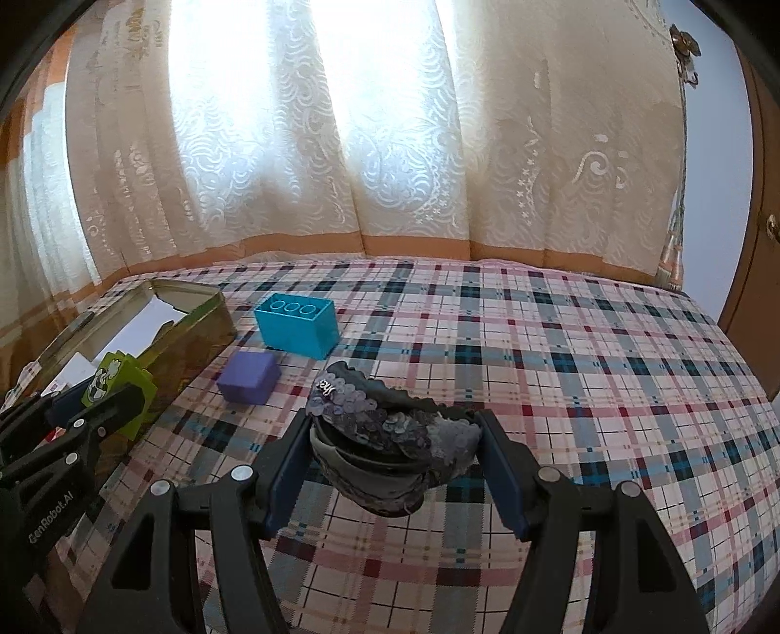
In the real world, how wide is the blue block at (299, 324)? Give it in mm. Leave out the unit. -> 49
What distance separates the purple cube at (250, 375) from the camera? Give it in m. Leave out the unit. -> 0.200
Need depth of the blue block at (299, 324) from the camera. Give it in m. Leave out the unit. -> 0.220
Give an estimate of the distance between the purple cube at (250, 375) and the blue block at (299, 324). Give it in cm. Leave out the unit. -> 5.4
